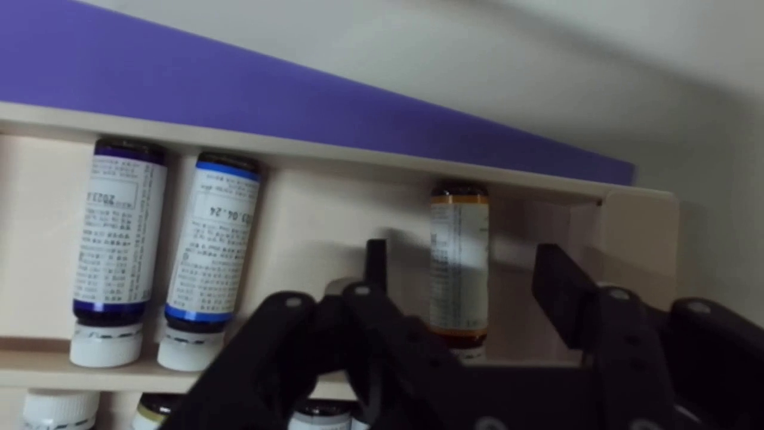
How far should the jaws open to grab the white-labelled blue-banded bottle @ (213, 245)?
about 2.4 cm
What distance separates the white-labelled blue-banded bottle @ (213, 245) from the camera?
about 16.1 cm
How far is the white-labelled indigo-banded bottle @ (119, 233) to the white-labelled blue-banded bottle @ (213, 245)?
about 3.1 cm
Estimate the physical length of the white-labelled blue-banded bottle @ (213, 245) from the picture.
about 8.1 cm
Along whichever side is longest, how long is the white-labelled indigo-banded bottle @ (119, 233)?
about 8.0 cm
